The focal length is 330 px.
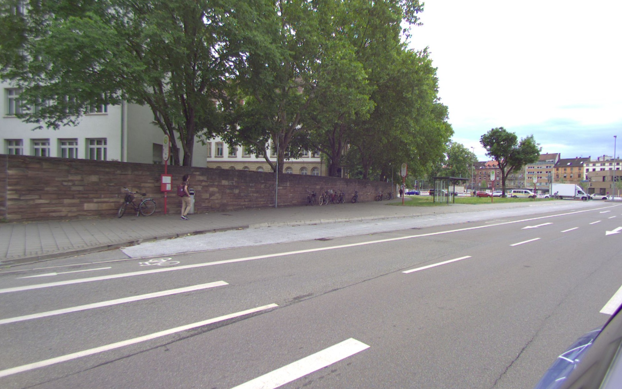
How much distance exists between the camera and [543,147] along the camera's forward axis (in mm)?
51814

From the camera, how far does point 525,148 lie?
51504 mm

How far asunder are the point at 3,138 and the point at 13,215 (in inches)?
682

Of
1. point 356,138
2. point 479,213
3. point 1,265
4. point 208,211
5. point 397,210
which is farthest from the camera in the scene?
point 356,138

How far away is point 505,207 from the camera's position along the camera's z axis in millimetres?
31168

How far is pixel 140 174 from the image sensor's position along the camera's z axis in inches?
567

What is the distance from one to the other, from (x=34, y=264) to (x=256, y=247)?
16.1 feet

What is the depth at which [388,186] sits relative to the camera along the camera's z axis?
150 feet

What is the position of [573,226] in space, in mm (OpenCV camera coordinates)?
(12454, 1469, 16118)

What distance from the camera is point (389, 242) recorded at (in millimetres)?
10648

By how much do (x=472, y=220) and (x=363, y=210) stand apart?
627cm

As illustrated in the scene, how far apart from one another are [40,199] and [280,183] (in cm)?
1276

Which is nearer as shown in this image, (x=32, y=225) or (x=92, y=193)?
(x=32, y=225)

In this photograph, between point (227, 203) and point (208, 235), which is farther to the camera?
point (227, 203)

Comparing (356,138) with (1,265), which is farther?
(356,138)

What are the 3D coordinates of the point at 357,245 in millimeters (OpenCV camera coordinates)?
(1359, 1456, 9812)

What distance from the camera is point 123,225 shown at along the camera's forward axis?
11576mm

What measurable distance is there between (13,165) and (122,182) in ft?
11.7

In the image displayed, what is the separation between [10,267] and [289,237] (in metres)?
7.15

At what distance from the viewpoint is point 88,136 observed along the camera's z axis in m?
21.7

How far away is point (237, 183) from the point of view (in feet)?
61.5

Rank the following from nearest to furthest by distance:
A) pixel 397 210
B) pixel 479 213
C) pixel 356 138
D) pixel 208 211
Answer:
pixel 208 211 → pixel 397 210 → pixel 479 213 → pixel 356 138

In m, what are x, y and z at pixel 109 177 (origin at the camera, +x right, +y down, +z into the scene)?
(-8.30, -0.66, 13.44)
